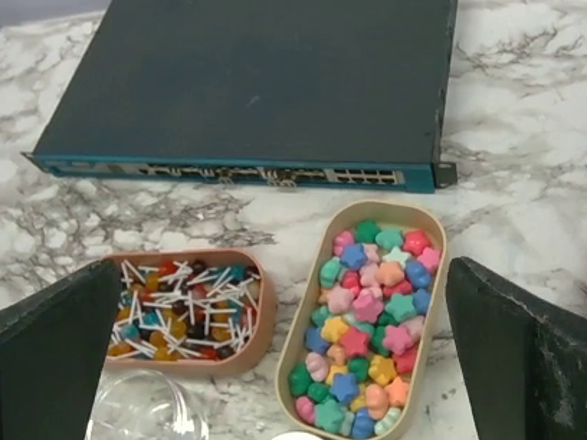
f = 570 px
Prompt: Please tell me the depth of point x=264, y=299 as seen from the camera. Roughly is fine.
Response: Looking through the camera, point x=264, y=299 is about 47 centimetres away.

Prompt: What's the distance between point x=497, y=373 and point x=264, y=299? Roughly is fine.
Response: Taking depth into account, point x=497, y=373 and point x=264, y=299 are 36 centimetres apart.

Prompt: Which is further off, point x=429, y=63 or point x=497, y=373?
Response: Of point x=429, y=63 and point x=497, y=373, the one farther from the camera is point x=429, y=63.

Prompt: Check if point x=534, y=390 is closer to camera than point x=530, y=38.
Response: yes

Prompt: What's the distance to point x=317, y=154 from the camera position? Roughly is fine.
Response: Measured from the camera, point x=317, y=154 is 51 centimetres away.

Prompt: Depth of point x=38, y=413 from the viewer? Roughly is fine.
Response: Point x=38, y=413 has a depth from the camera of 11 centimetres.

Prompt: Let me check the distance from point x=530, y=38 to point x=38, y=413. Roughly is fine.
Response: Measured point to point, point x=530, y=38 and point x=38, y=413 are 57 centimetres apart.

